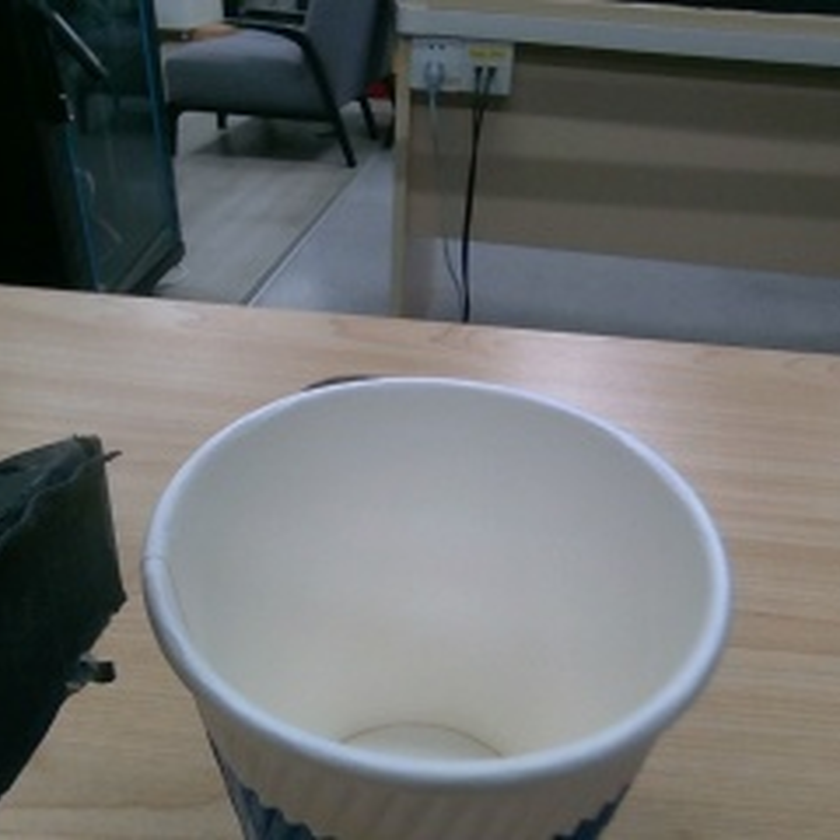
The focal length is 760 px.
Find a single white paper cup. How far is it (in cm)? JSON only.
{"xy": [439, 540], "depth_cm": 14.9}
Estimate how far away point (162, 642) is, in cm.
8.8
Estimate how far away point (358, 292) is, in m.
2.03
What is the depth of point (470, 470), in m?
0.14
